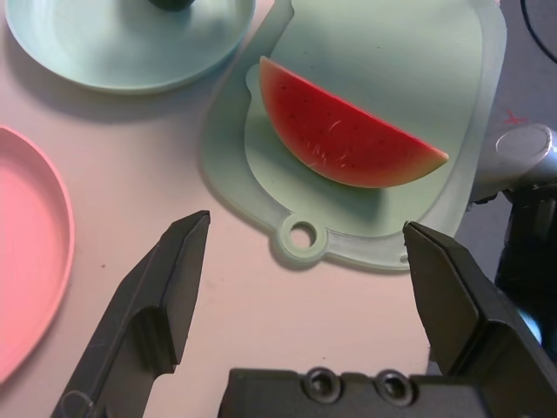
A puck slides from the pink plate at (x=37, y=230) horizontally toward the right border of the image. Will it go over the image's central vertical line?
[1] yes
[2] no
1
One statement says the pink plate at (x=37, y=230) is right of the image centre; another says it is left. Which should be rejected, the first or the second?
[1] the first
[2] the second
1
